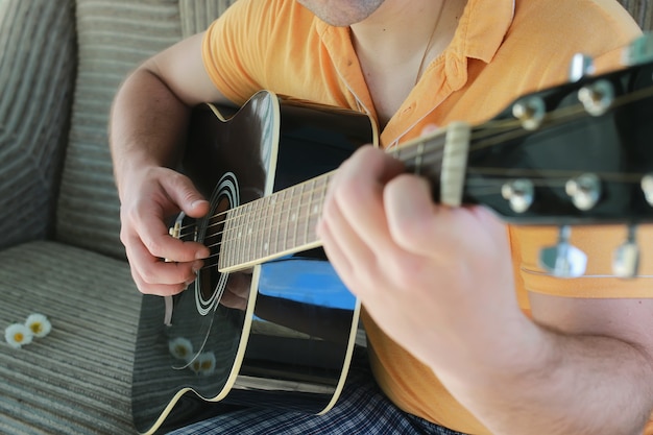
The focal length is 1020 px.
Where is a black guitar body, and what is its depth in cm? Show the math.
Position in the image: (280, 292)
Edges: (220, 411), (292, 101)
Size in the image = √((292 − 220)² + (411 − 101)²) = 318 px
Real size ≈ 31.2 cm
Depth = focal length × real size ÷ size in the image = 1020 × 31.2 ÷ 318 = 100.1 cm
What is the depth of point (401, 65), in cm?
102.4
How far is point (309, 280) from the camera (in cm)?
96.1
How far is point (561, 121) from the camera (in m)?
0.67
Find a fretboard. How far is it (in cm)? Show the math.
Position in the image: (306, 208)
Edges: (220, 251), (466, 137)
Size in the image = √((466 − 220)² + (251 − 137)²) = 271 px
Real size ≈ 23.4 cm
Depth = focal length × real size ÷ size in the image = 1020 × 23.4 ÷ 271 = 88.1 cm
